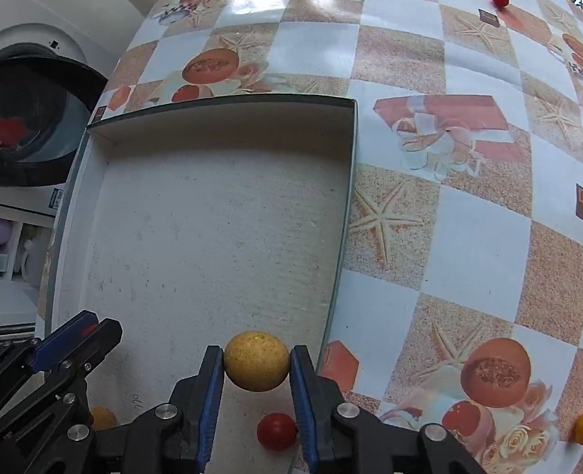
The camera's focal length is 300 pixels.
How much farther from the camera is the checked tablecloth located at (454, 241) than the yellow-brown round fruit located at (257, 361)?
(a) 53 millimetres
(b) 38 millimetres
(a)
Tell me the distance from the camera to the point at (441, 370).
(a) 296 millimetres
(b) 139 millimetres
(b)
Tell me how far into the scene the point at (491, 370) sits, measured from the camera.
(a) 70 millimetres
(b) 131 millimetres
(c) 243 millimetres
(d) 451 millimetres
(b)
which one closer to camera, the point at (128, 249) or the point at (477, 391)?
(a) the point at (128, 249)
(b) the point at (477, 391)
(b)
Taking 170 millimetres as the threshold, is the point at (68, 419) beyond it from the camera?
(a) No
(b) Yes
(a)
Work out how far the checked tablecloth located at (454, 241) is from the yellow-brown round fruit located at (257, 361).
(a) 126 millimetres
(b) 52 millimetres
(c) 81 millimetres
(a)
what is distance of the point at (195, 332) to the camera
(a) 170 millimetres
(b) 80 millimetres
(a)
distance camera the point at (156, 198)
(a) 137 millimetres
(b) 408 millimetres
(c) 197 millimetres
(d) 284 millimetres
(c)
